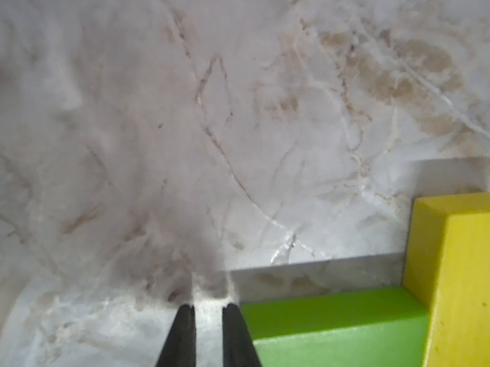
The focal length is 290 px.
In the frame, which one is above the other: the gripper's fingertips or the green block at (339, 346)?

The gripper's fingertips.

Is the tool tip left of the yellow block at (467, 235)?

Yes.

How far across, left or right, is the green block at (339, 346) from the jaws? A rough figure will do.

4 centimetres right.

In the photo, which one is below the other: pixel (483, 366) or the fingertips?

Pixel (483, 366).

